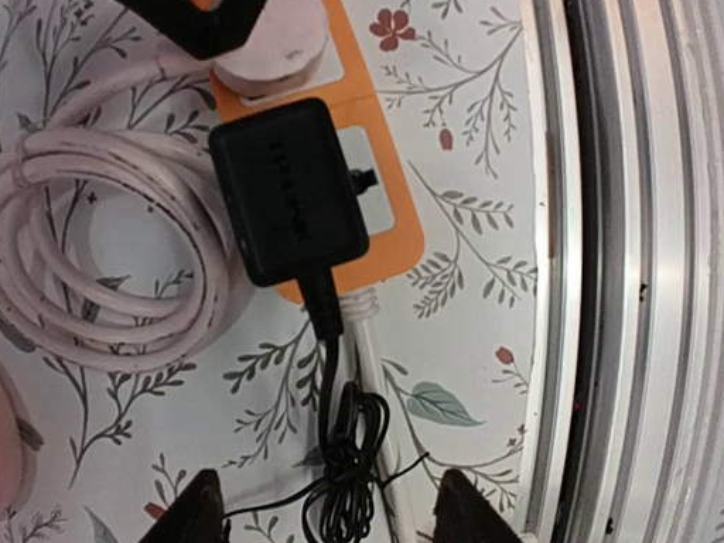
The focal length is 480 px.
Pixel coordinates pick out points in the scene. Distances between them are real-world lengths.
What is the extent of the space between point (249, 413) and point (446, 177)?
0.381 feet

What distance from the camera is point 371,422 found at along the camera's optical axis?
6.32 inches

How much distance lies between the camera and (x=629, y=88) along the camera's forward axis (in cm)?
18.8

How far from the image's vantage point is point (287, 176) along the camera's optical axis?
0.095m

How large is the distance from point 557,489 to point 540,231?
0.413 feet

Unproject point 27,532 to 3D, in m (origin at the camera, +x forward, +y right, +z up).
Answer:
(0.164, -0.152, -0.125)

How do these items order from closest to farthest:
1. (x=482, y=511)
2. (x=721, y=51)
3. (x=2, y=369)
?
(x=482, y=511), (x=2, y=369), (x=721, y=51)

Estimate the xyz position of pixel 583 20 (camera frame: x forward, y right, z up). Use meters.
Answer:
(0.195, 0.109, 0.118)

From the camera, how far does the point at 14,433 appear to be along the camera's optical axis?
156mm

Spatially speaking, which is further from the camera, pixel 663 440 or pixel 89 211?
pixel 663 440

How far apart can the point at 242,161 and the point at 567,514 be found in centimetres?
22.0

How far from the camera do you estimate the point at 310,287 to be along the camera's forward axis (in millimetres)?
100

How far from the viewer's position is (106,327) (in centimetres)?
16.5

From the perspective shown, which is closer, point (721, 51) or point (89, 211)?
point (89, 211)

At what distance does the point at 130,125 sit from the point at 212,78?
1.93 inches

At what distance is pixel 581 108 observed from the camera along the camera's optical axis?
0.204m

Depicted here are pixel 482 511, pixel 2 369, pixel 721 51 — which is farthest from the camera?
pixel 721 51

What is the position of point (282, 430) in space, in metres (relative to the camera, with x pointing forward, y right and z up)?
(0.176, -0.030, -0.061)

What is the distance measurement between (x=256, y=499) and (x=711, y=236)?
24.0 centimetres

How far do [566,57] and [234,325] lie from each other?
0.190 meters

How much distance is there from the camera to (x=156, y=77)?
163 mm

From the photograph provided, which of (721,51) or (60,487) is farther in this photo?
(721,51)

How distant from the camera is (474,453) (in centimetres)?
18.7
